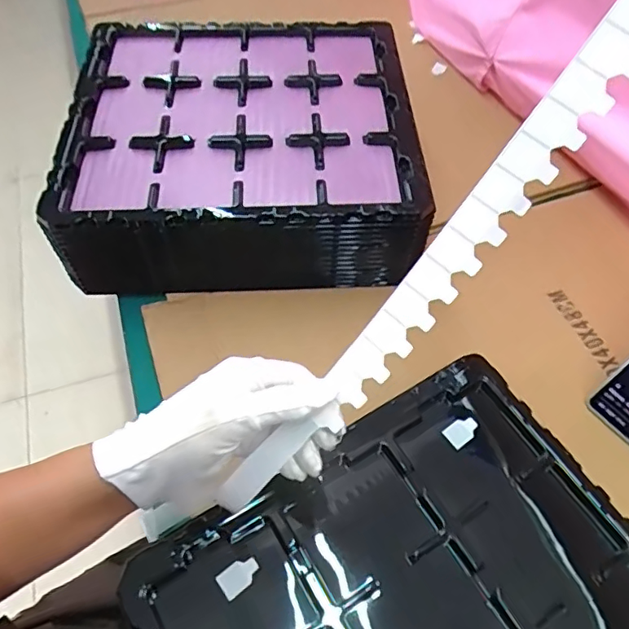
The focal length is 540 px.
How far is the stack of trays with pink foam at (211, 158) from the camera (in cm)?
63.5
